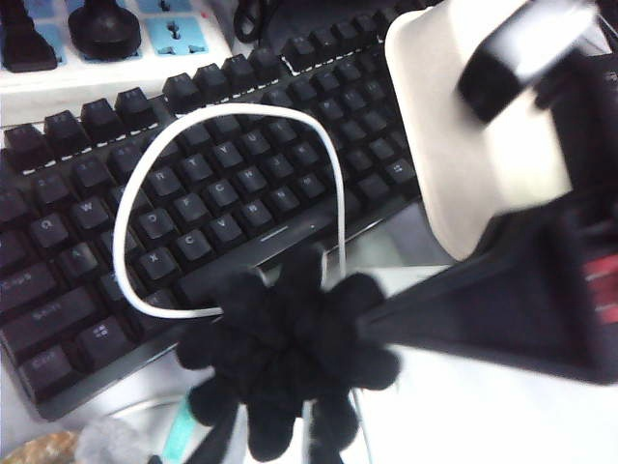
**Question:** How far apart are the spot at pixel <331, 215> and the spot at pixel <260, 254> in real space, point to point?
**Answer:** I'd say 1.9 in.

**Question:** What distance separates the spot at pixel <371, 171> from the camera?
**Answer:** Maybe 10.7 in.

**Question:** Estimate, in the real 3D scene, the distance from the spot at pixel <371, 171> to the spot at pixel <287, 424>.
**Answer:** Straight line: 6.4 in.

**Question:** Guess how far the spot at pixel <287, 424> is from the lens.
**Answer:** Roughly 6.4 in from the viewpoint.

